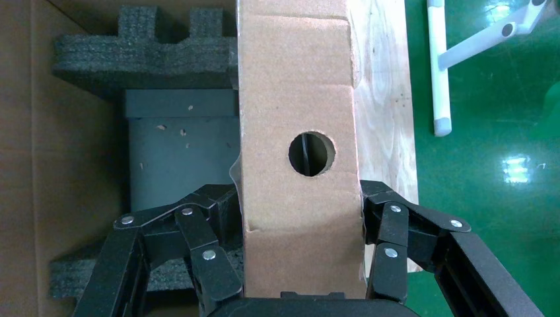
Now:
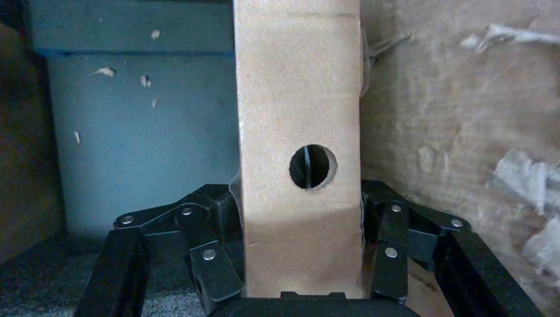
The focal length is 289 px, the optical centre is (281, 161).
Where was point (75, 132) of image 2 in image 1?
[140, 163]
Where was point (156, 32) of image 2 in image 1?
[191, 106]
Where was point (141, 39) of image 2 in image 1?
[182, 110]
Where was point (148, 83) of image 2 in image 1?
[184, 134]
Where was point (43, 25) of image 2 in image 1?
[130, 104]
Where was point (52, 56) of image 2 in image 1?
[131, 120]
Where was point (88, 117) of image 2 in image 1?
[148, 154]
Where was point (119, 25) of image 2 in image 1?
[170, 102]
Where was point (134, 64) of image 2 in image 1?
[177, 123]
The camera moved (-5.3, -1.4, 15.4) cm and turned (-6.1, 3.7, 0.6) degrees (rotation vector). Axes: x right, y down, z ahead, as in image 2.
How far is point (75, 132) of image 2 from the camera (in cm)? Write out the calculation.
In image 1: (140, 163)
Lens distortion: small
Without the rotation = (140, 163) rotated by (6.1, -3.7, -0.6) degrees = (115, 133)
Disparity in x = 115 - 75 = 40 px
Pixels from centre = 115 - 281 = -166 px
Depth = (focal length * move right - pixels from centre * move ahead) / disparity = (289 * (-5.3) - (-166) * 15.4) / 40 = (-1531.7 - (-2556.4)) / 40 = 1024.7 / 40 = 25.6 cm
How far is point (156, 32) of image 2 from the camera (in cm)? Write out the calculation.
In image 1: (191, 106)
Lens distortion: small
Without the rotation = (191, 106) rotated by (6.1, -3.7, -0.6) degrees = (167, 73)
Disparity in y = 73 - 32 = 41 px
Pixels from centre = 73 - 161 = -88 px
Depth = (focal length * move down - pixels from centre * move ahead) / disparity = (289 * (-1.4) - (-88) * 15.4) / 41 = (-404.6 - (-1355.2)) / 41 = 950.6 / 41 = 23.2 cm
